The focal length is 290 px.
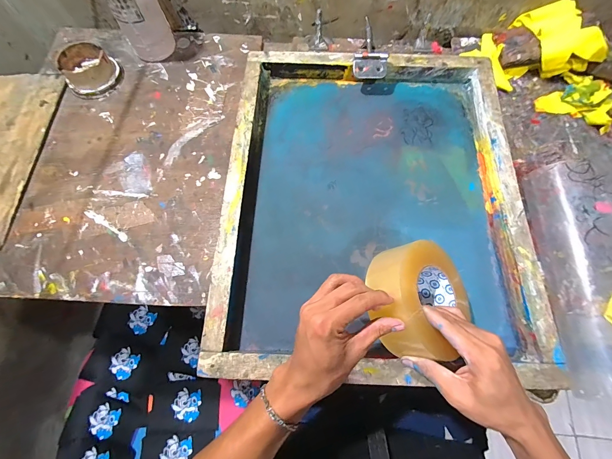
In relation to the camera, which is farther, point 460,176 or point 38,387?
point 38,387

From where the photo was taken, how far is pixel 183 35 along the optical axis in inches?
23.78

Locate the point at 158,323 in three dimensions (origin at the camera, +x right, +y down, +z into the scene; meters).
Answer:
(-0.530, 0.339, 1.031)

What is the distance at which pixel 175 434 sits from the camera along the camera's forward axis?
2.922 feet

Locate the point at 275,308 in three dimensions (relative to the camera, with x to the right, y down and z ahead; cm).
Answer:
(-4.4, 11.4, 41.5)

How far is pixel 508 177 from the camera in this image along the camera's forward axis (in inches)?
17.81

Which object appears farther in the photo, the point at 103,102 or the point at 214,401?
the point at 214,401

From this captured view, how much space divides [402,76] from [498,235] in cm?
34.0

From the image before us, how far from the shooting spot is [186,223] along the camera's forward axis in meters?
0.465

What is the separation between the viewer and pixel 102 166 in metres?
0.503

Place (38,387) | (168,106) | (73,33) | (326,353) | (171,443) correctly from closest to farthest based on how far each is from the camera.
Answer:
(326,353)
(168,106)
(73,33)
(38,387)
(171,443)

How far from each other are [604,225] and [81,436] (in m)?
1.356

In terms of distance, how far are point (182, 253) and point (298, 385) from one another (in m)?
0.274

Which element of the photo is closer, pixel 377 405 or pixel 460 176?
pixel 377 405

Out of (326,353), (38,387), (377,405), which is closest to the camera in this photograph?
(326,353)

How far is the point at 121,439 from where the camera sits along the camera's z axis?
2.909ft

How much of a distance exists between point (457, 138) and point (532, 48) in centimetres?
22.0

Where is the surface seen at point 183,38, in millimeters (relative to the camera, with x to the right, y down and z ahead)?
(-255, -399, 599)

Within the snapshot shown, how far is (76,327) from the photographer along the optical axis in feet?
2.978

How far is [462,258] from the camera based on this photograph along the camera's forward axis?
1.466 feet

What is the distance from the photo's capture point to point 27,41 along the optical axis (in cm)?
67.7

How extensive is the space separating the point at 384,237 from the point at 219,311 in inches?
10.59

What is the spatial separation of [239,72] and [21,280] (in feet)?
1.684
